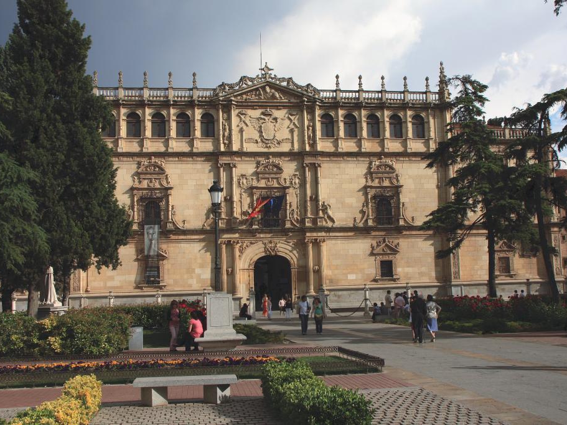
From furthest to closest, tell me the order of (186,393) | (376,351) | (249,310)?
(249,310) → (376,351) → (186,393)

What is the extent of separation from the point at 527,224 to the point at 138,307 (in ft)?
64.1

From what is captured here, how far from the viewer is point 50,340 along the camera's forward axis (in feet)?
56.1

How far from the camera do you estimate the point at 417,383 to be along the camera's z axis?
38.2 ft

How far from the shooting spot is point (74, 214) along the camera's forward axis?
24.8 metres

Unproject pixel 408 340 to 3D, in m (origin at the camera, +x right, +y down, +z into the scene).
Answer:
(4.58, 4.66, 21.09)

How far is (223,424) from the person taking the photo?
28.0 feet

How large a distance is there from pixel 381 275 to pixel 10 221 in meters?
28.3

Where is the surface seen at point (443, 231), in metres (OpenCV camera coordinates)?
(9.43, 1.10, 33.95)

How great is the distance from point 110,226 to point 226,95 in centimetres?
1832

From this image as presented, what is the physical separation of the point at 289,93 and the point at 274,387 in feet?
119

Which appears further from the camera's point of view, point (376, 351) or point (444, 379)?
point (376, 351)

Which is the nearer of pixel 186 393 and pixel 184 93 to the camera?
pixel 186 393

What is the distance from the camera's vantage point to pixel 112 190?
93.1 feet

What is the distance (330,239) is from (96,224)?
67.1 feet

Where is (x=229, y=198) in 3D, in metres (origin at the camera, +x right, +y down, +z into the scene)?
(-3.91, -1.03, 41.85)

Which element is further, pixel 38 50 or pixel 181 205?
pixel 181 205

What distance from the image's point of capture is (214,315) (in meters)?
17.8

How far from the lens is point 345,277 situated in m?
42.1

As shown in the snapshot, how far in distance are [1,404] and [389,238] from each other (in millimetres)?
34815

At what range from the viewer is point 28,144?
2318 cm

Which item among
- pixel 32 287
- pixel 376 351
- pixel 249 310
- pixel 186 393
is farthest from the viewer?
pixel 249 310

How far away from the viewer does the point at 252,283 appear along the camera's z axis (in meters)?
41.5
